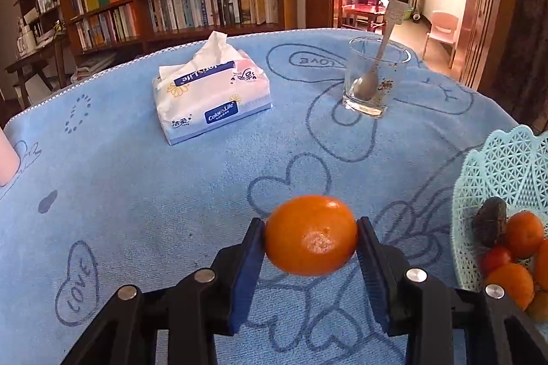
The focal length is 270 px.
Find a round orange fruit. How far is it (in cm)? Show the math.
Position in the image: (311, 231)
Edges: (264, 235), (356, 235)
Size in pixels = 356 - 264 = 92 px
Actual size ≈ 3.7 cm
Distance = focal length · actual size / size in pixels = 270 · 3.7 / 92 = 10.9 cm
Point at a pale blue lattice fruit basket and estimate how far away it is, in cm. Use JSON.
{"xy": [535, 177], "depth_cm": 19.6}
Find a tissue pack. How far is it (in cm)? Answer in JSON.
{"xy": [194, 100], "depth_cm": 25.3}
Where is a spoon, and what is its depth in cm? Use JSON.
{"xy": [362, 87], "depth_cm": 28.9}
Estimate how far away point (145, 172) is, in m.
0.234
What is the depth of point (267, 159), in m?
0.248
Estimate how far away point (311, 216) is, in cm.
10.4
